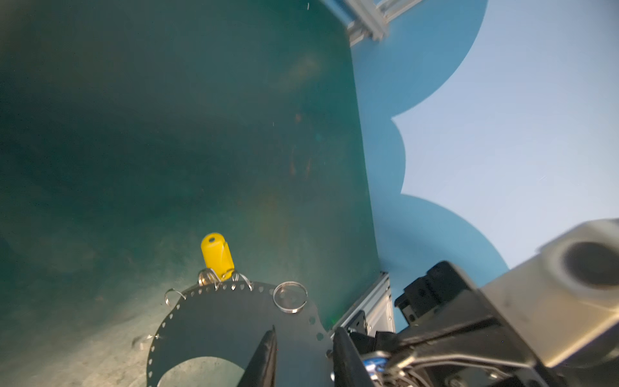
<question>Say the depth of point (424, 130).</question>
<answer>The depth of point (424, 130) is 60.1 cm.</answer>
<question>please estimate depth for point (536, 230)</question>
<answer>In this image, the depth of point (536, 230) is roughly 50.1 cm.</answer>
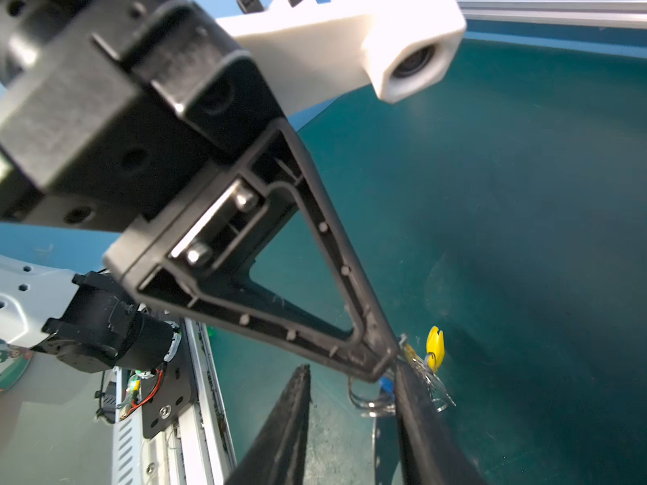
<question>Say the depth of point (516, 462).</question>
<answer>The depth of point (516, 462) is 21.0 cm.</answer>
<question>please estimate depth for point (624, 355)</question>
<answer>In this image, the depth of point (624, 355) is roughly 20.6 cm.</answer>
